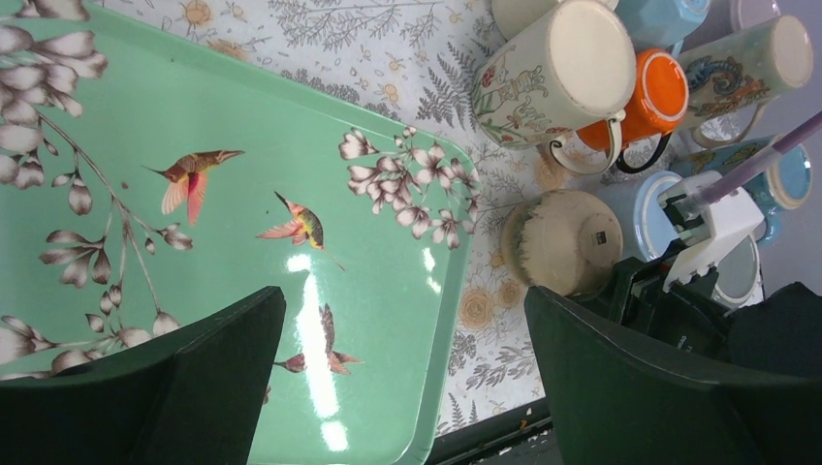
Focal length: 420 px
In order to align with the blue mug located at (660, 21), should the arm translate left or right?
The blue mug located at (660, 21)? right.
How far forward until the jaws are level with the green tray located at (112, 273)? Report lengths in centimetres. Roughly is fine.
8 centimetres or so.
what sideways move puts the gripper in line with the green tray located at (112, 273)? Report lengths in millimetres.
For the green tray located at (112, 273): 205 millimetres to the left.
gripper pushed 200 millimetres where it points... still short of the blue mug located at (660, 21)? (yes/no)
Yes.
